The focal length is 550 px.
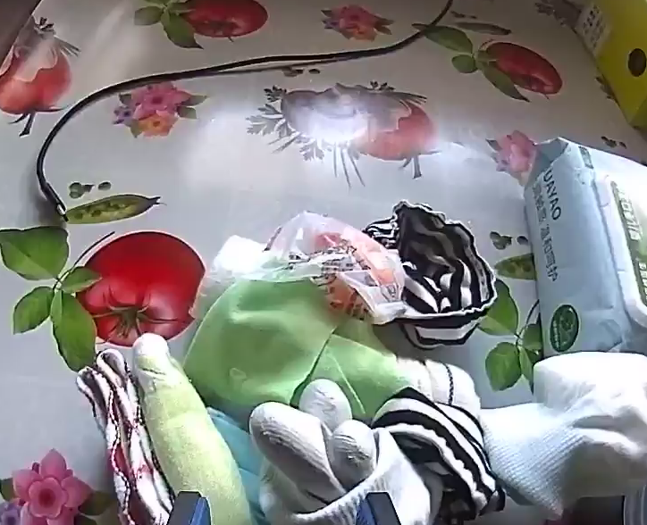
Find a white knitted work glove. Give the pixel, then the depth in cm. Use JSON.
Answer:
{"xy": [334, 475], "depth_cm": 14.9}

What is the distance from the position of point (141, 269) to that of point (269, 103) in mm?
145

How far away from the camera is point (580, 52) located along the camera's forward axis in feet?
1.513

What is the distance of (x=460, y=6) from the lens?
46.2 cm

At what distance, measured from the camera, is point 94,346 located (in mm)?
250

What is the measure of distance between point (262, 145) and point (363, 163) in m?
0.061

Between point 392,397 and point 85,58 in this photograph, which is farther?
point 85,58

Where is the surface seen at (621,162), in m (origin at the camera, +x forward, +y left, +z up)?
(0.289, -0.176, 0.067)

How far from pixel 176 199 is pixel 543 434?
0.223 metres

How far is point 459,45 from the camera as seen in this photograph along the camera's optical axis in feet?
1.388

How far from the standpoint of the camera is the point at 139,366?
0.641 ft

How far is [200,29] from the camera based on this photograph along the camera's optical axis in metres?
0.391

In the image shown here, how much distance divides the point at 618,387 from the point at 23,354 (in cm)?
27.2

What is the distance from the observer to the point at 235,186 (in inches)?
12.21

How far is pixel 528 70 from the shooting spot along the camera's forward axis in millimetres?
422

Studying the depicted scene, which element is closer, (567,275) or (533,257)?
(567,275)

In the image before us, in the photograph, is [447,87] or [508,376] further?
[447,87]

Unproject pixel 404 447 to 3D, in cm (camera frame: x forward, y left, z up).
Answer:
(18.0, -2.9, -6.3)
